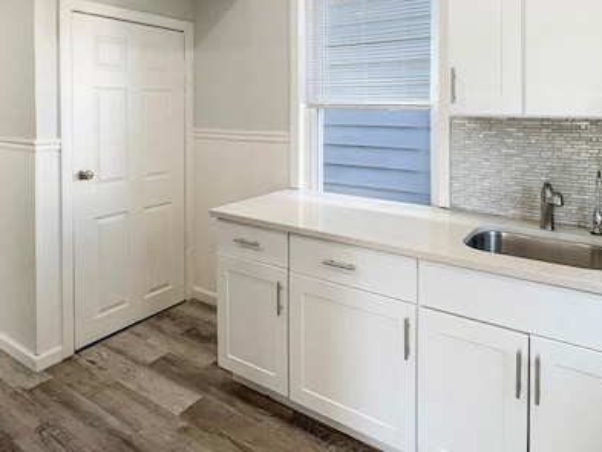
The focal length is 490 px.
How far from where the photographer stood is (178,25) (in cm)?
347

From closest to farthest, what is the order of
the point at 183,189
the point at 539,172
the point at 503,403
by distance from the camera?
the point at 503,403 → the point at 539,172 → the point at 183,189

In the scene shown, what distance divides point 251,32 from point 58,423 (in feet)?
7.97

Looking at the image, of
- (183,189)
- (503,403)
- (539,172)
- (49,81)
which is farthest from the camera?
(183,189)

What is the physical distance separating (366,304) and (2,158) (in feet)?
7.86

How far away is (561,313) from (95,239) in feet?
8.78

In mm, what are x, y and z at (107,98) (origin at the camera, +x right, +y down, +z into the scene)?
(-1163, -782, 3142)

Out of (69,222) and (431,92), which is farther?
(69,222)

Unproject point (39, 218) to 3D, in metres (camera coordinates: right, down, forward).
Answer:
(-1.41, -0.05, 2.87)

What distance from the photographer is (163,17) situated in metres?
3.36

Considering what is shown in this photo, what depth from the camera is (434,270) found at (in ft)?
5.74

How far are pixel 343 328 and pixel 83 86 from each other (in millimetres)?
2114

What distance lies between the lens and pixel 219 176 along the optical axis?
3.57 meters

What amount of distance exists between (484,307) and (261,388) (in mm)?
1299

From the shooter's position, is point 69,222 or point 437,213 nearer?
point 437,213

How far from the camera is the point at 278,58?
3.11 metres

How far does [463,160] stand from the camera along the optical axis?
7.76 ft

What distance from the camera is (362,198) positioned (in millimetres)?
2846

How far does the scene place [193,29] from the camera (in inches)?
141

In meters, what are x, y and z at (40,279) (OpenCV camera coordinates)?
(-1.42, 0.29, 2.92)

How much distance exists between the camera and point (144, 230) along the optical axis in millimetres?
3477

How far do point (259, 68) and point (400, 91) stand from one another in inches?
42.0

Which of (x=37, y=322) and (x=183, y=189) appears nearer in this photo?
(x=37, y=322)
